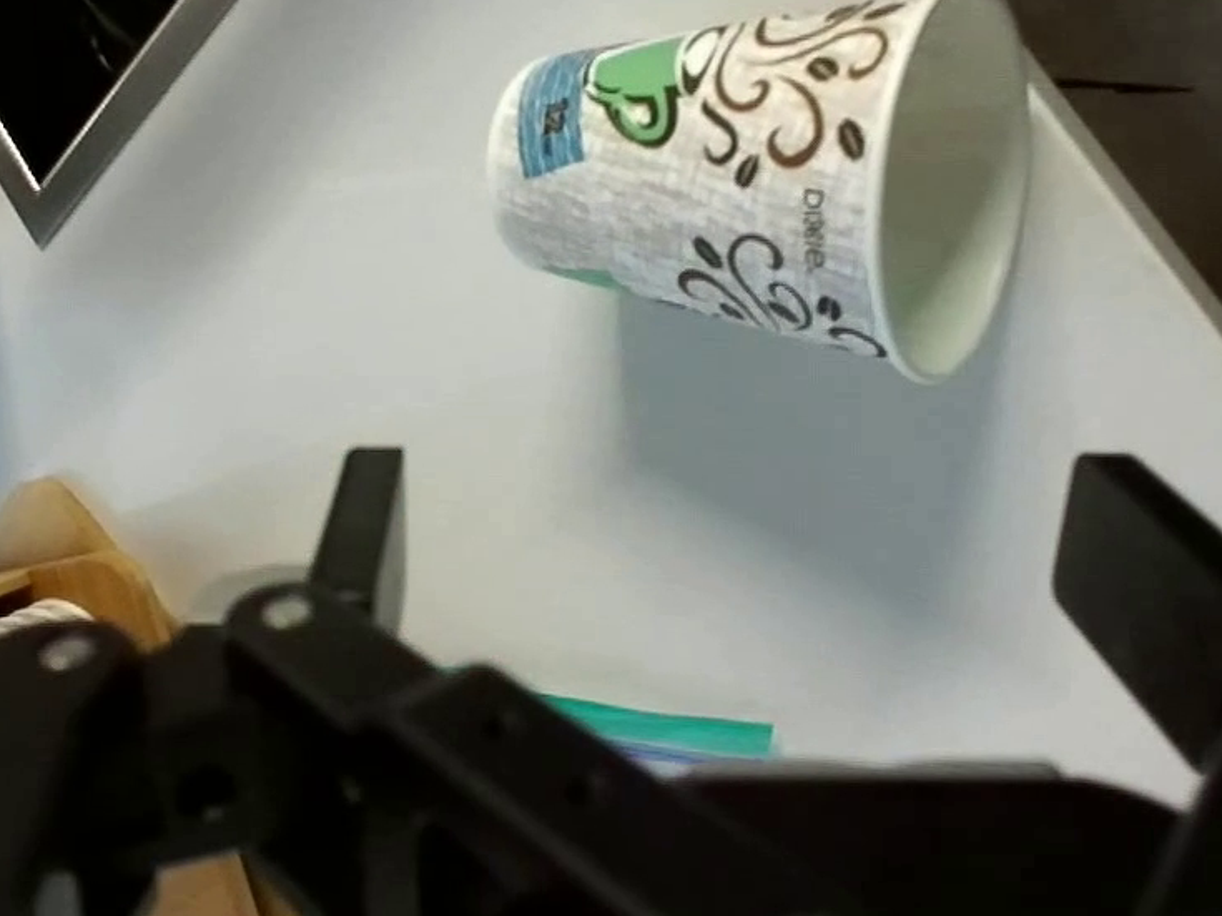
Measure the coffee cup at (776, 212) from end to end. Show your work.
Real size ≈ 12.5 cm
Edges: (526, 265), (1027, 159)
Size in the image = √((1027 − 526)² + (265 − 159)²) = 512 px
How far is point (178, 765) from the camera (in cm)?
11.2
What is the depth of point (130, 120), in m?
0.471
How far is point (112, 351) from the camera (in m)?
0.504
